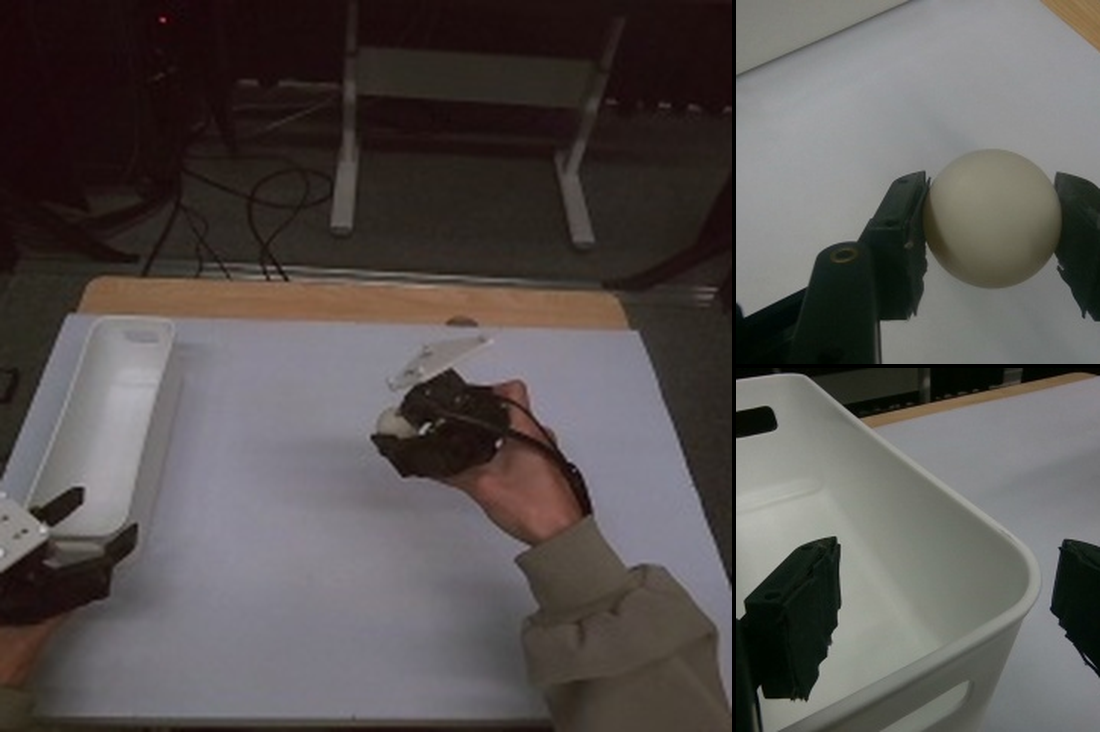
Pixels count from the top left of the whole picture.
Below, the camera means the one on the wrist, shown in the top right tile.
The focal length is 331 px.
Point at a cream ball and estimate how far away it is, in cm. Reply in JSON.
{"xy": [989, 219], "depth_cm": 8.5}
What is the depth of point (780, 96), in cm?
29.8
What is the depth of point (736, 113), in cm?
28.6
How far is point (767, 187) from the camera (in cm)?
26.3
